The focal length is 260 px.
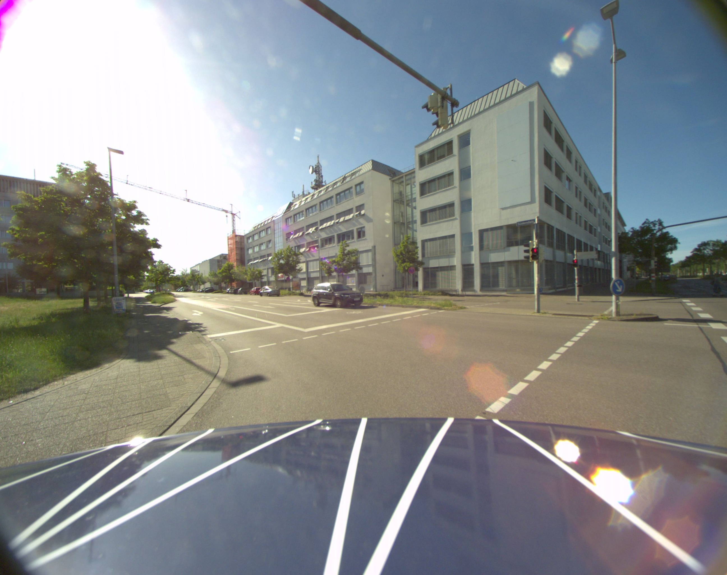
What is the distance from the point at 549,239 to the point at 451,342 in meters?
25.3

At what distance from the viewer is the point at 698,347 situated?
5.76m

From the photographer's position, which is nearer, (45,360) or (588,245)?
(45,360)

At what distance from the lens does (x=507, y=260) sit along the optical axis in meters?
24.9

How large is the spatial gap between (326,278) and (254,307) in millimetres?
28019

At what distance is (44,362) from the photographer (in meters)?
5.81

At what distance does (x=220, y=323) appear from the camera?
1291 cm

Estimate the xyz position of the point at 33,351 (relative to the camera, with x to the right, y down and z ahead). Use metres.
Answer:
(-8.15, 1.51, 6.27)

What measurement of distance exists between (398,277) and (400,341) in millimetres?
35101

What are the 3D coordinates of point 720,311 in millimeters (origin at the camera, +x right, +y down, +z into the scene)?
(15465, 905, 11102)

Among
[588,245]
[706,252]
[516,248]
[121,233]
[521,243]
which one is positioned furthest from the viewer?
[706,252]

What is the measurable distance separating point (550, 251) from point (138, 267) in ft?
114

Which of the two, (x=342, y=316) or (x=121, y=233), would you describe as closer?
(x=342, y=316)

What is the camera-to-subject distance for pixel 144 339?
8.92 metres

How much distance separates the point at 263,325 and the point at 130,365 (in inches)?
230

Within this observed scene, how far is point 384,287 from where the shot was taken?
131 feet

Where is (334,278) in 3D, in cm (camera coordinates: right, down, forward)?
(-557, -209, 4701)

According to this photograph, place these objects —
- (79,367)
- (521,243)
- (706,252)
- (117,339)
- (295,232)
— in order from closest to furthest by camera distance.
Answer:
(79,367)
(117,339)
(521,243)
(295,232)
(706,252)

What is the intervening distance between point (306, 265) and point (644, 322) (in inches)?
2000

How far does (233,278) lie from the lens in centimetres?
6590

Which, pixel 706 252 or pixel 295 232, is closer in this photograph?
pixel 295 232

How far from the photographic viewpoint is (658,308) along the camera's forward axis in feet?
41.3

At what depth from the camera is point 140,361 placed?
20.9ft
